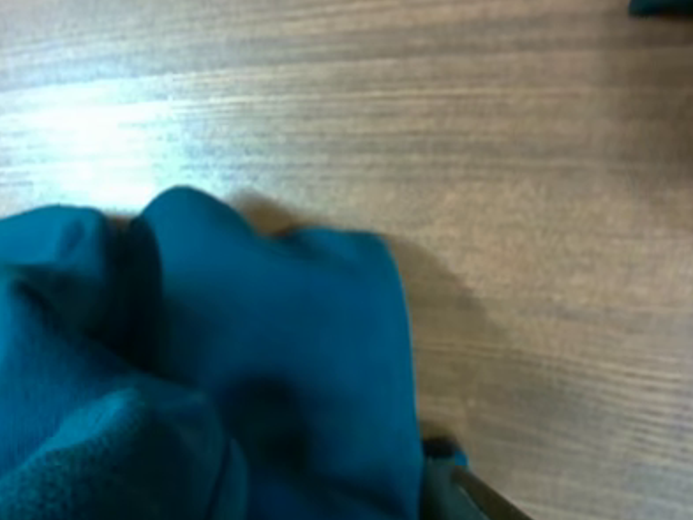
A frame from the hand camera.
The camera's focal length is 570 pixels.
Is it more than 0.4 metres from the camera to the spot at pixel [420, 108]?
no

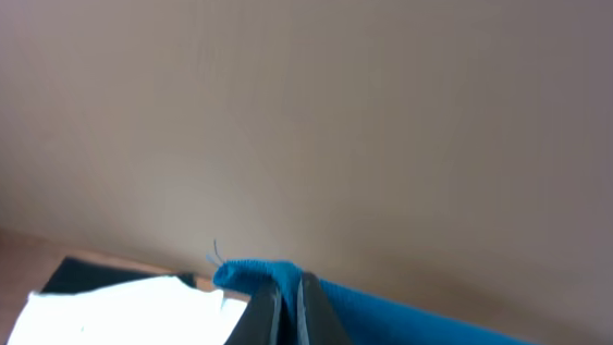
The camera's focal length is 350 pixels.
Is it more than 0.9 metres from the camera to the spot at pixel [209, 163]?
no

